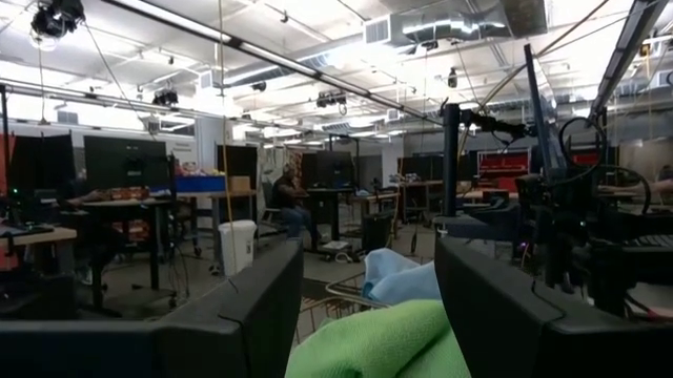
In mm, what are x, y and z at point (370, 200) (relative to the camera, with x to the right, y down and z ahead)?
(497, 119, 5452)

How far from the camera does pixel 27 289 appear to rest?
6.021 feet

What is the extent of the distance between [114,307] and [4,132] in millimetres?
1572

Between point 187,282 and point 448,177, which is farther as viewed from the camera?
point 187,282

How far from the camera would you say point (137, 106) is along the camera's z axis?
17.692ft

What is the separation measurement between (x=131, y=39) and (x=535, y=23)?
5.016 meters

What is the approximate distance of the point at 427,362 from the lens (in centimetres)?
22.4

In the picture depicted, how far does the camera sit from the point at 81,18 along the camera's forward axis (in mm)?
3615

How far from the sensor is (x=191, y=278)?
387.0cm

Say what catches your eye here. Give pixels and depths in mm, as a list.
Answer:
- green towel (380,341): 230 mm
- blue towel (398,282): 515 mm

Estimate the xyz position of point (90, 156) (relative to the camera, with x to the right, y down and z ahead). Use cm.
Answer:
(-192.3, -27.6, 261.0)

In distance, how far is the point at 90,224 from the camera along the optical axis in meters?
2.801

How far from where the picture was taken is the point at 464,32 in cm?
390.2

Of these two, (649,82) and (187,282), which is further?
(649,82)

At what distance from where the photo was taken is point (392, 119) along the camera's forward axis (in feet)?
19.217

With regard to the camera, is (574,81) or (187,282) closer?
(187,282)

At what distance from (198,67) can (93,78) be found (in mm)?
1555

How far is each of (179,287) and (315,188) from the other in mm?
2169
